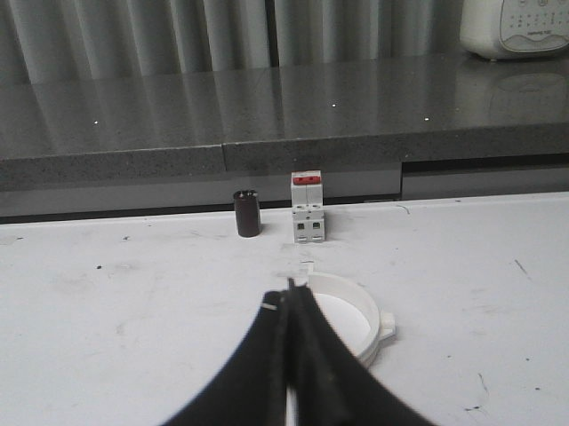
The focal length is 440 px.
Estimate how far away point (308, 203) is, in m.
0.497
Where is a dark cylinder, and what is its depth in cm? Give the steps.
Location: (245, 200)
Edge pixels: (244, 190), (250, 236)
Size in the image = sqrt((250 - 244)^2 + (236 - 190)^2) = 46 px
Actual size: about 5.7 cm
Distance = focal length * actual size / size in the image = 440 * 5.7 / 46 = 54.5 cm
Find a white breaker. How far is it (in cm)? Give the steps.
Location: (305, 182)
Edge pixels: (305, 172), (309, 241)
Size in the image = sqrt((309 - 305)^2 + (241 - 172)^2) = 69 px
Actual size: about 8.1 cm
Distance = focal length * actual size / size in the image = 440 * 8.1 / 69 = 51.7 cm
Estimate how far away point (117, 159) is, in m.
0.567
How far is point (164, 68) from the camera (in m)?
1.164
